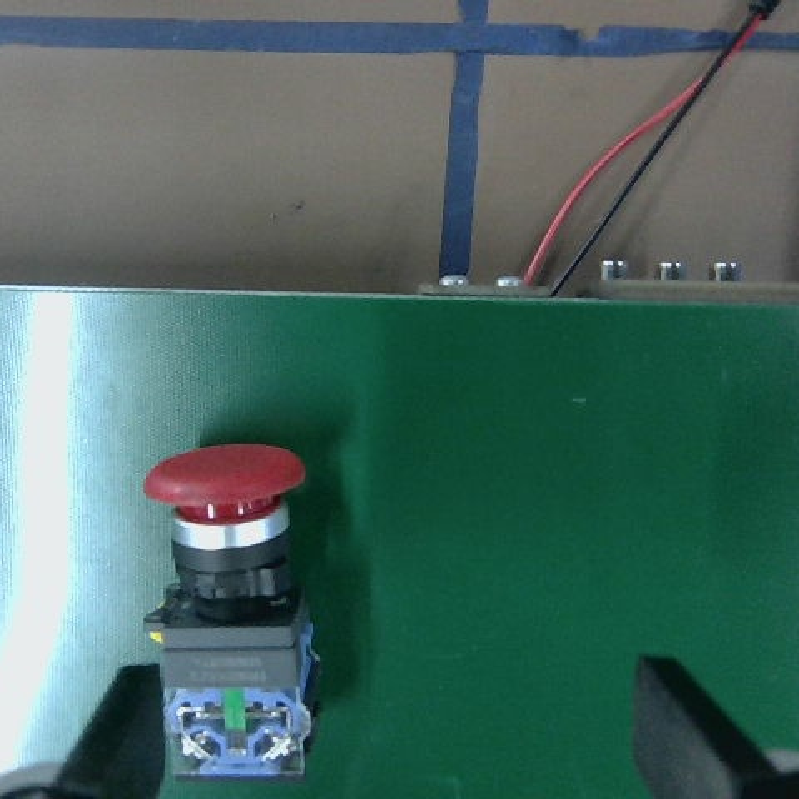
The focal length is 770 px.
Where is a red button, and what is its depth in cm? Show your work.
Pixel: (230, 481)
Opposite edges: (145, 483), (300, 483)
Size in pixels = 300 - 145 = 155 px
Actual size ~ 3.8 cm
Depth = focal length * actual size / size in pixels = 770 * 3.8 / 155 = 18.9 cm
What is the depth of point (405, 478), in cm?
20.7
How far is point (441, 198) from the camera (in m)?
0.27
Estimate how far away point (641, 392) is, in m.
0.20
